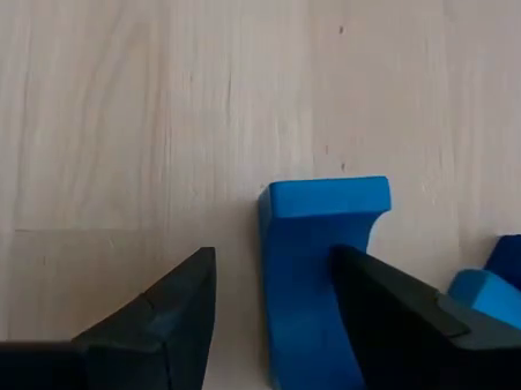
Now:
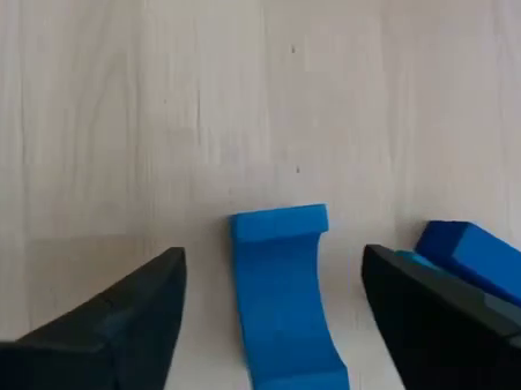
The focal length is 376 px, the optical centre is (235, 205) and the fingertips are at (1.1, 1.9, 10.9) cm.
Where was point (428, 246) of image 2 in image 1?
[502, 264]
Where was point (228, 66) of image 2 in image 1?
[265, 42]
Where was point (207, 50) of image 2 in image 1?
[242, 22]
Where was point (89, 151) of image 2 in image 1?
[98, 131]
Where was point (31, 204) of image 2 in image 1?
[25, 192]
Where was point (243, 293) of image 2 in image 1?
[272, 290]
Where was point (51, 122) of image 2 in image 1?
[56, 96]
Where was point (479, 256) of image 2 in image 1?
out of view
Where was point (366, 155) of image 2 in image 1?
[424, 153]
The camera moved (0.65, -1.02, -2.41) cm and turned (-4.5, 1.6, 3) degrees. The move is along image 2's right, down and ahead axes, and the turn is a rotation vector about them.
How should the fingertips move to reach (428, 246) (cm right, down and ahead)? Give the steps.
Same point in image 1: (502, 264)
Lens distortion: small
With the camera's turn undone = (502, 264) rotated by (4.5, -1.6, -3) degrees = (486, 220)
Parallax in x = 486 - 428 = 58 px
Pixels from centre = 486 - 235 = 251 px
Depth = (focal length · move right - pixels from centre · move ahead) / parallax = (376 · 0.65 - 251 · (-2.41)) / 58 = (244.4 - (-604.91)) / 58 = 849.31 / 58 = 14.6 cm
Right of the camera = (x - centre x) · depth / focal length = (428 - 235) · 14.6 / 376 = 7.5 cm
Down from the camera = (y - centre y) · depth / focal length = (246 - 205) · 14.6 / 376 = 1.6 cm
Offset = (right, down, depth) - fingertips = (7.5, 1.6, 14.6) - (1.1, 1.9, 10.9) = (6.4, -0.3, 3.7) cm
Between the fingers? no
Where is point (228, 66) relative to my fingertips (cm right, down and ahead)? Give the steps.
Same point in image 1: (265, 42)
Lens distortion: small
With the camera's turn undone = (265, 42) rotated by (4.5, -1.6, -3) degrees = (246, 5)
Parallax in y = 5 - 66 = -61 px
Pixels from centre = 5 - 205 = -200 px
Depth = (focal length · move down - pixels from centre · move ahead) / parallax = (376 · (-1.02) - (-200) · (-2.41)) / (-61) = (-383.52 - 482) / (-61) = -865.52 / (-61) = 14.2 cm
Right of the camera = (x - centre x) · depth / focal length = (228 - 235) · 14.2 / 376 = -0.3 cm
Down from the camera = (y - centre y) · depth / focal length = (66 - 205) · 14.2 / 376 = -5.2 cm
Offset = (right, down, depth) - fingertips = (-0.3, -5.2, 14.2) - (1.1, 1.9, 10.9) = (-1.4, -7.1, 3.3) cm
Between the fingers? no
